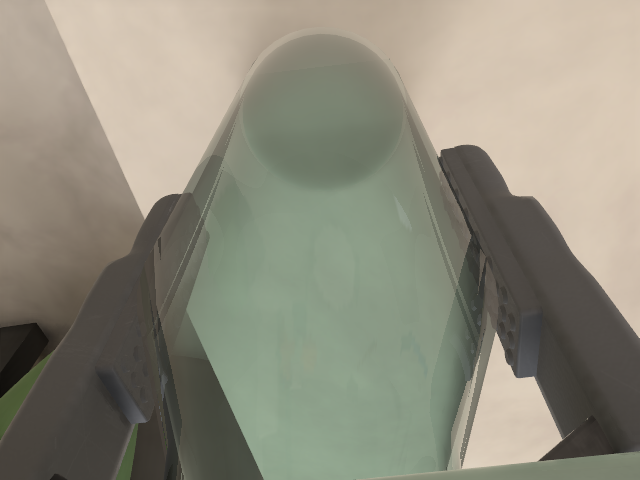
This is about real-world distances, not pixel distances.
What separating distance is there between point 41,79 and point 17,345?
0.57m

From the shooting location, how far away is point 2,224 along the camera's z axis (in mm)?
934

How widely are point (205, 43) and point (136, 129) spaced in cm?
4.6

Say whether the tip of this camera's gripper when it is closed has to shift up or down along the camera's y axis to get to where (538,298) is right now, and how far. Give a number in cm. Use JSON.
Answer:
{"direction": "down", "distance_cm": 2.4}

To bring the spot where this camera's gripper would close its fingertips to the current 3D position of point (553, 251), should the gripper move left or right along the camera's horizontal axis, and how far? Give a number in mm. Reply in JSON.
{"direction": "right", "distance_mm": 40}

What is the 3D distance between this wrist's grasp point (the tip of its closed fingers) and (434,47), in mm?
81

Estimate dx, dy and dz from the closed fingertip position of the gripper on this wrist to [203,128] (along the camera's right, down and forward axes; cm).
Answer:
(-4.6, -3.0, 6.0)

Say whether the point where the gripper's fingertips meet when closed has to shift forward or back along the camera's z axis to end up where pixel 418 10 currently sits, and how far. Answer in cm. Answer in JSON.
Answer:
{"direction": "forward", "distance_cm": 3.5}

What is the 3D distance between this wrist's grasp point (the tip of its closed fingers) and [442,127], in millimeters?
82

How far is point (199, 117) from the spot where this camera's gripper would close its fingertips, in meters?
0.08

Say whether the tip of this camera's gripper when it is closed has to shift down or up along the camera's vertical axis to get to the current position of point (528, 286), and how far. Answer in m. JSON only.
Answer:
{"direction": "down", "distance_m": 0.022}

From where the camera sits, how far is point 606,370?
61mm

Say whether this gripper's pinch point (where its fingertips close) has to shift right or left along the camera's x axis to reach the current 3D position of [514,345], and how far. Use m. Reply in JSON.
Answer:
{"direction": "right", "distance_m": 0.032}

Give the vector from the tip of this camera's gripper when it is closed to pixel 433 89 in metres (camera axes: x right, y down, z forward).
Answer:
(0.044, -0.043, 0.050)

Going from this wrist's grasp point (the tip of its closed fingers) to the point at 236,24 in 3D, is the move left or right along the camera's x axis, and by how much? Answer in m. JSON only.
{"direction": "left", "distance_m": 0.029}

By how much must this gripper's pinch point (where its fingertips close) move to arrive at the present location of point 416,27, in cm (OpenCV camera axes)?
(3.5, -6.1, 3.8)

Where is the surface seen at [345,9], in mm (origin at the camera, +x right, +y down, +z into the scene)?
(9, -81, 169)

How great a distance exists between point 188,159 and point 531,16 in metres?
0.14

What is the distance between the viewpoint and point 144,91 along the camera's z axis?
0.609 feet

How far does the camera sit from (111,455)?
0.267 feet
